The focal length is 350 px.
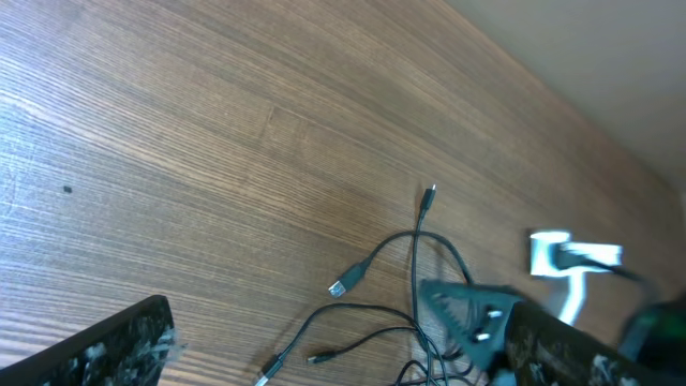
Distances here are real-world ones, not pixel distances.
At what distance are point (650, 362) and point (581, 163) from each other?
1.523 ft

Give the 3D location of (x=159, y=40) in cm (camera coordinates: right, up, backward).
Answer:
(-15.9, 13.2, -29.6)

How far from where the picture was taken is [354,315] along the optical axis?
1.108 feet

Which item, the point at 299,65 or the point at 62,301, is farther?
the point at 299,65

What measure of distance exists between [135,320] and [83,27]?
0.295 m

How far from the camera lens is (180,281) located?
27.0 centimetres

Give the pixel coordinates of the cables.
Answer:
[352,278]

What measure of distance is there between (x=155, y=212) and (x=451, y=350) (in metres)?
0.335

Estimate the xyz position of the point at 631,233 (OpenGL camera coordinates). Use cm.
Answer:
(55.4, -7.5, -65.9)

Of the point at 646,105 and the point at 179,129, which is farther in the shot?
the point at 646,105

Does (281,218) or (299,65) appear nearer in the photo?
(281,218)

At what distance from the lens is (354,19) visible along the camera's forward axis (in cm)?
41.1

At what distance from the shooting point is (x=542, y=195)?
534mm

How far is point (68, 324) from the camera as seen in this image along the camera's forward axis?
23.2 cm

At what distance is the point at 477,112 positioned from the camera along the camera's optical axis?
1.621 ft

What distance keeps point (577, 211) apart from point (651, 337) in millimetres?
386

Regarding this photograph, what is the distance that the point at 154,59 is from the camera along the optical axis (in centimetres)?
29.2

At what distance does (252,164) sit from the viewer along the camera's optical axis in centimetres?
31.6
